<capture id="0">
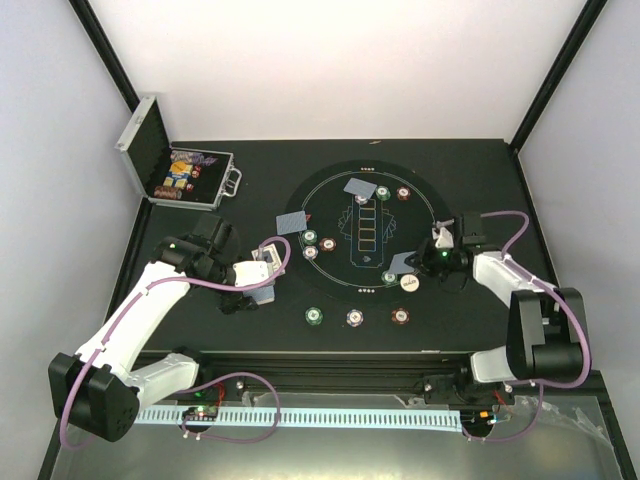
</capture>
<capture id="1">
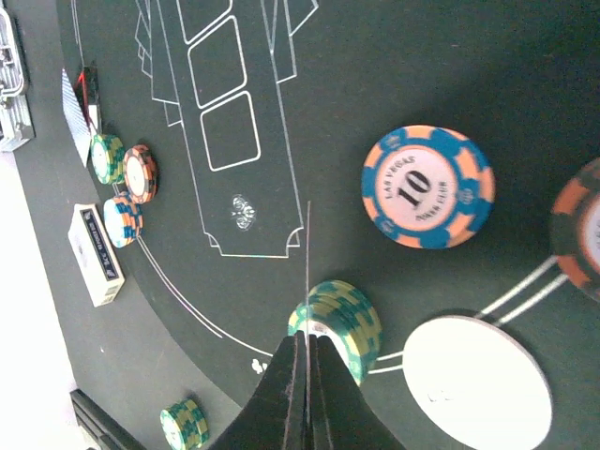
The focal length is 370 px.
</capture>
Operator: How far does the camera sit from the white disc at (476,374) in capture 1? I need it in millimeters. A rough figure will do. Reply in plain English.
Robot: The z-distance from the camera to the white disc at (476,374) in capture 1 is 119 millimetres.
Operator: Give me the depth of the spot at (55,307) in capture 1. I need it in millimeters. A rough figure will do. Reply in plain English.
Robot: Looking through the camera, the spot at (55,307) in capture 1 is about 651 millimetres away.
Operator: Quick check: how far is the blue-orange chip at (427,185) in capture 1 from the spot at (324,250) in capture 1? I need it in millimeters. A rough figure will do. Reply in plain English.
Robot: Between the blue-orange chip at (427,185) in capture 1 and the spot at (324,250) in capture 1, the distance is 59 millimetres.
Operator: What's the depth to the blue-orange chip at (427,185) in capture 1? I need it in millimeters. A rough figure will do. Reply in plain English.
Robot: The distance from the camera to the blue-orange chip at (427,185) in capture 1 comes out to 115 millimetres.
